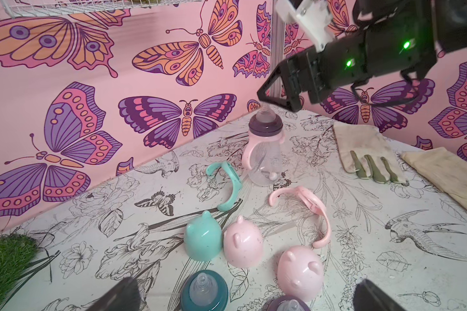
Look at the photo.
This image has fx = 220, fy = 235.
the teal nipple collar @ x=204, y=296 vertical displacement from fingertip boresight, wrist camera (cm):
down: 19.1
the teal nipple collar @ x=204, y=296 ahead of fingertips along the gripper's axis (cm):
12.8
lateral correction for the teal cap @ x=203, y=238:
left
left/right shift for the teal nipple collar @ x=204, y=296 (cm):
left: 5.7
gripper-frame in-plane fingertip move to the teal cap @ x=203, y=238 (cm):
left: 7.0 / down: 16.8
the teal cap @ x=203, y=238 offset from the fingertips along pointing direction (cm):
20.3
